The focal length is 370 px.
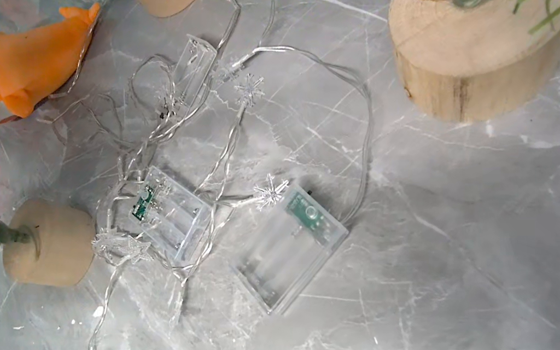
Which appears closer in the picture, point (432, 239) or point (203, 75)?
point (432, 239)

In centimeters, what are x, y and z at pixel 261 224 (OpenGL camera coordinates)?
(-1.5, -3.7, -28.4)

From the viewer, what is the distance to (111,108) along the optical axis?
0.41 metres

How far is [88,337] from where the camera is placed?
0.32 m

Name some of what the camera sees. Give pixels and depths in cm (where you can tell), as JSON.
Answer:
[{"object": "string light", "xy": [178, 214]}, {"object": "marble table", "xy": [507, 304], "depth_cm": 20.6}]

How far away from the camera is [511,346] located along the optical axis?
19.9cm

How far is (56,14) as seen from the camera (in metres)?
0.54

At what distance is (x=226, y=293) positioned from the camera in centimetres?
27.9

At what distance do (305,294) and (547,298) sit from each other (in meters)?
0.14

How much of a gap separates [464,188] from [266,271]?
14.0cm

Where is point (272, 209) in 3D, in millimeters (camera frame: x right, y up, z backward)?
(-6, -26, -283)

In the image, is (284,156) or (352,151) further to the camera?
(284,156)

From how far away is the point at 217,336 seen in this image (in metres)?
0.27

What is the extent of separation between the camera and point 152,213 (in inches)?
13.30

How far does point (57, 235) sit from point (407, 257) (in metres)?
0.31

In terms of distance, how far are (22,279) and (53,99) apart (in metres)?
0.24

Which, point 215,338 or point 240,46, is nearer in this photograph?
point 215,338

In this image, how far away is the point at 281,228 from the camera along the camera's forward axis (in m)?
0.28
